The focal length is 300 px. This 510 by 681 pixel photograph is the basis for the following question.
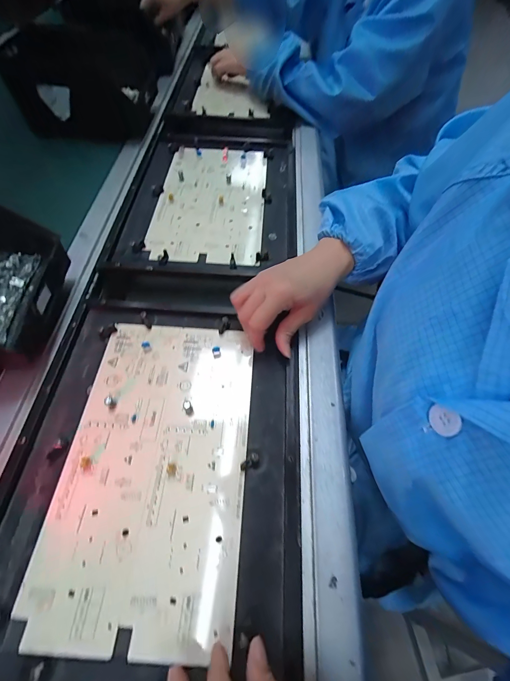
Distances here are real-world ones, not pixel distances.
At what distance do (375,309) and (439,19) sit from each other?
54.0 centimetres

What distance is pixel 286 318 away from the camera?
339mm

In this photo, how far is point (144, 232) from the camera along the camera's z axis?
46.3 centimetres

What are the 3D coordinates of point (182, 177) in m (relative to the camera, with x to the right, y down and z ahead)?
(-0.124, -0.277, 0.513)

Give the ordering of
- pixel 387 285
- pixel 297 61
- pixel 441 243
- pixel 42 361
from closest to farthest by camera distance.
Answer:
1. pixel 441 243
2. pixel 387 285
3. pixel 42 361
4. pixel 297 61

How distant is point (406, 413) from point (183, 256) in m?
0.349

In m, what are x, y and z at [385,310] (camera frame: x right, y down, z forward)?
(0.112, -0.025, 0.257)

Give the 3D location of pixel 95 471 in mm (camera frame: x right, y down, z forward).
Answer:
(-153, 125, 289)

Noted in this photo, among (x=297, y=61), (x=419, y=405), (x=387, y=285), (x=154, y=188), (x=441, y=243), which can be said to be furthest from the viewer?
(x=297, y=61)

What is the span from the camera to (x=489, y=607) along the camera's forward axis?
225 mm

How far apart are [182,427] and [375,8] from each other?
71.1cm

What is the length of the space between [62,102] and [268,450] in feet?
2.122

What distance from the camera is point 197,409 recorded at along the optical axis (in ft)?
1.063

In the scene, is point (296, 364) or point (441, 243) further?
point (296, 364)

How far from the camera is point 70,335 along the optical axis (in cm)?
35.7

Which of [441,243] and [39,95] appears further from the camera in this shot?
[39,95]

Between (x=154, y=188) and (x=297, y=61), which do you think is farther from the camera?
(x=297, y=61)

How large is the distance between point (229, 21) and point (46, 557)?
1043 mm

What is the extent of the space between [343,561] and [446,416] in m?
0.160

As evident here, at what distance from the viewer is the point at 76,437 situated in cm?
30.5

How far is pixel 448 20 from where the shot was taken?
484mm

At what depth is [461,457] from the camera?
17.8 cm

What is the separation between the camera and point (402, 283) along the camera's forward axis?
247 millimetres
